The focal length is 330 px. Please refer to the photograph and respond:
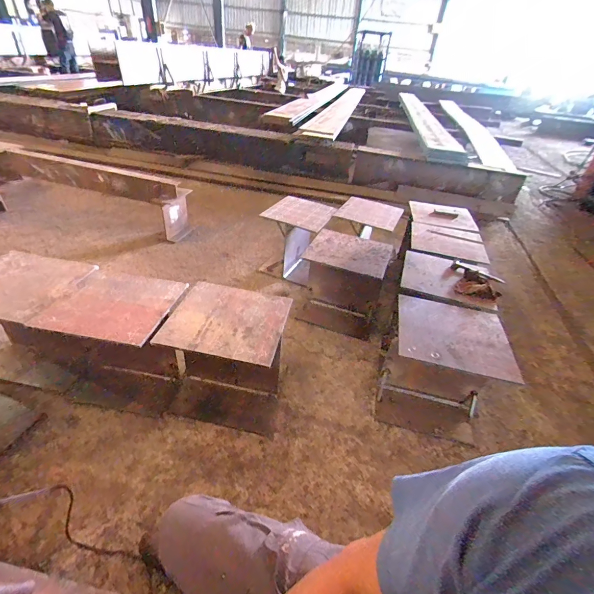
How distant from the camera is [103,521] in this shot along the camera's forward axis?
1040 millimetres

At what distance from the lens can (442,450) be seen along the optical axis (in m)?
1.354

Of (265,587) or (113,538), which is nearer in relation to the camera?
(265,587)

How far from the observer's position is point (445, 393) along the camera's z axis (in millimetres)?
1557

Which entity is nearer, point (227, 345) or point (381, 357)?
point (227, 345)

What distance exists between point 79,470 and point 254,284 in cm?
134.7

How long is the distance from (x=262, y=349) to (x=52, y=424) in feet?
3.031

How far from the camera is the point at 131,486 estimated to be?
112.7 cm

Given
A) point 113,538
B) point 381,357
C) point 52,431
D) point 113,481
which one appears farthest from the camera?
point 381,357

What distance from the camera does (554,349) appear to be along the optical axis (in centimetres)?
202.3

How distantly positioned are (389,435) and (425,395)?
0.973 ft

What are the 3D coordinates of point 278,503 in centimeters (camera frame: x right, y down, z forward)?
(-6.2, 70.9, 113.9)

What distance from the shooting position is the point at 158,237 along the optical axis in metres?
2.497

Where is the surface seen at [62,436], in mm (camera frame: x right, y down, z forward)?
(-896, 532, 1268)

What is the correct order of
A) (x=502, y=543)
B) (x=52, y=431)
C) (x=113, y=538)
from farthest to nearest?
(x=52, y=431), (x=113, y=538), (x=502, y=543)

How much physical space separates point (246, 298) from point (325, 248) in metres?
0.632

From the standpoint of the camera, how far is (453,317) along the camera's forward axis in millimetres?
1379

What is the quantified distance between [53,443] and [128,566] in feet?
1.806

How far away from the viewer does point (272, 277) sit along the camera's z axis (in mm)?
2222

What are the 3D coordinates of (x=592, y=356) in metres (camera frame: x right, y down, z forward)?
(1.806, 0.363, 2.025)

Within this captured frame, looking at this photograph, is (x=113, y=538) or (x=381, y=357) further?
(x=381, y=357)

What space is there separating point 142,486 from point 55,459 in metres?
0.344

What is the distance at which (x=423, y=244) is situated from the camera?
2.015 meters
